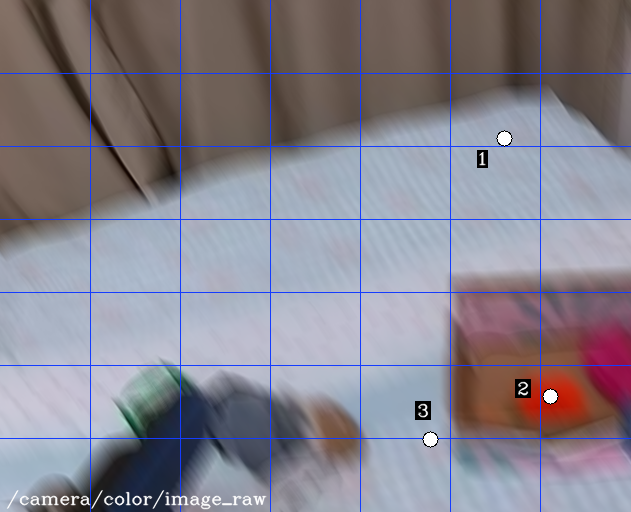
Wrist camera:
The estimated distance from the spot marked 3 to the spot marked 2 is 13.3 centimeters.
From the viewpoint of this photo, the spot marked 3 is 47.3 centimeters away.
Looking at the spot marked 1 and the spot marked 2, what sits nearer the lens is the spot marked 2.
